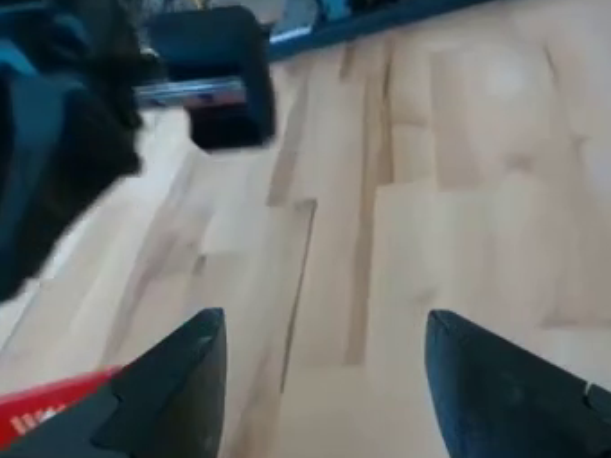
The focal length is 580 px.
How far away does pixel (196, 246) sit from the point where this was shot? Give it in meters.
0.432 m
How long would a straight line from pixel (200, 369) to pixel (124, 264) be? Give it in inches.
15.2 in
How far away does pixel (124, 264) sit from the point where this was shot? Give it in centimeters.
44.5 cm
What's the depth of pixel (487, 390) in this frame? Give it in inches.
3.2 in
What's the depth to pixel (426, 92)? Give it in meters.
0.496 m
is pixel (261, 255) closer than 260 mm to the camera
no
